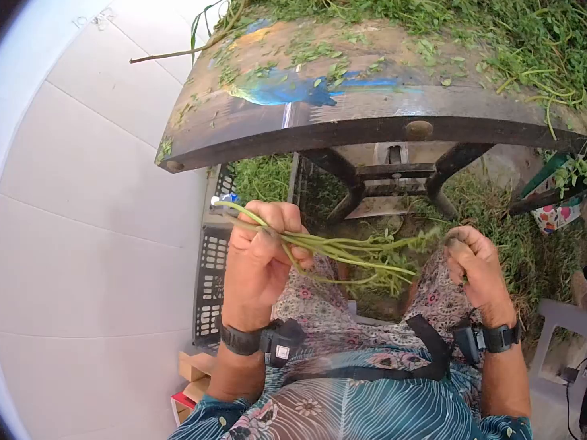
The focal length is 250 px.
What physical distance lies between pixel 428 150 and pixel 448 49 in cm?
72.7

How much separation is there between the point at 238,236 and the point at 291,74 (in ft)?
0.679

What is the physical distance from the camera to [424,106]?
0.637 feet

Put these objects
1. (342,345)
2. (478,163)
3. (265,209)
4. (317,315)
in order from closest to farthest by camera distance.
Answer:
(265,209) < (342,345) < (317,315) < (478,163)

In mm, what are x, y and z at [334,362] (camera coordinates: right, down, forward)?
(52, 198, 294)

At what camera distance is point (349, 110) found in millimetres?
222

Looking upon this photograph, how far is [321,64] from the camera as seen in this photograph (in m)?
0.255

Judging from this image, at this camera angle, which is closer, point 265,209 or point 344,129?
point 265,209

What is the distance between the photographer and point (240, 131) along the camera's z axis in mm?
271

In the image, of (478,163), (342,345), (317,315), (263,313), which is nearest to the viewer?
(263,313)

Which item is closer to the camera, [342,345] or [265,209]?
[265,209]

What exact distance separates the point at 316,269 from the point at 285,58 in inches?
15.45

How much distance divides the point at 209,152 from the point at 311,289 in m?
0.309

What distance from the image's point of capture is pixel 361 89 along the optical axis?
225 millimetres

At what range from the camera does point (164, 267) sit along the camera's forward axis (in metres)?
1.018

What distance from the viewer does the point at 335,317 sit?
1.404 feet

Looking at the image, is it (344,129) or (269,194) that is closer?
(344,129)

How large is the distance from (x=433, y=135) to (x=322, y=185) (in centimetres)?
78.8

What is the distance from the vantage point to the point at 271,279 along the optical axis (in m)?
0.243

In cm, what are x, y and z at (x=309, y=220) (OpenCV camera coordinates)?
(5.7, 0.3, 89.2)

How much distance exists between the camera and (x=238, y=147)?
284 millimetres

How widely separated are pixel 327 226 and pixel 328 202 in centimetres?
10.5

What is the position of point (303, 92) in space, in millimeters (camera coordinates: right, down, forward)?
(7, -144, 251)
